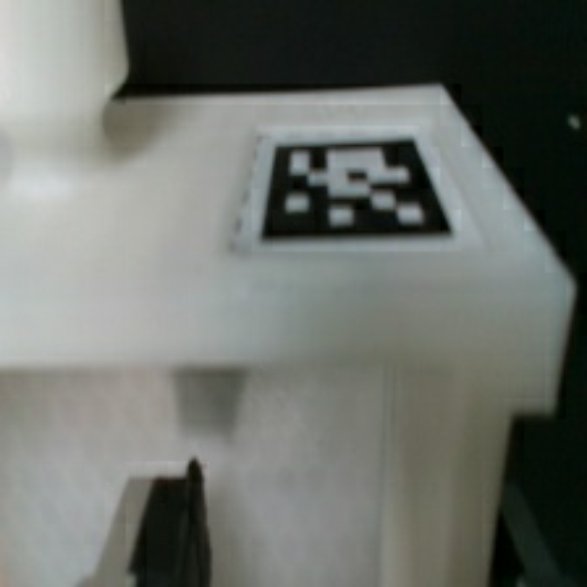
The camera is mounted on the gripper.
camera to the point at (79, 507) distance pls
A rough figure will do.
About 10cm
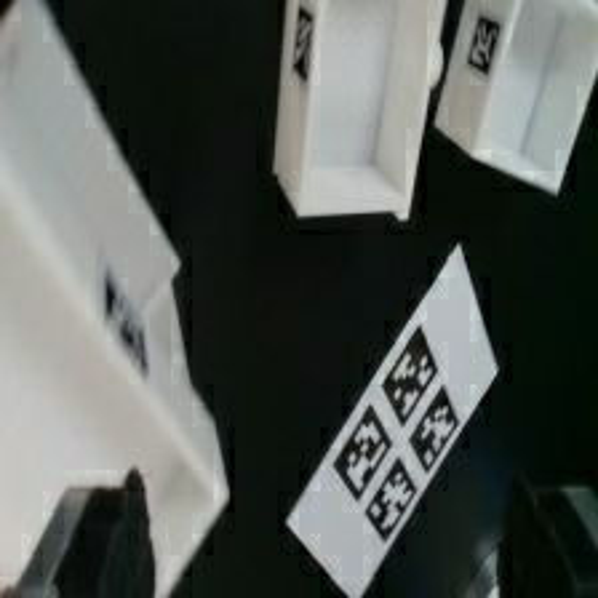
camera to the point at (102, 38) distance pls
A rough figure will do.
About 22cm
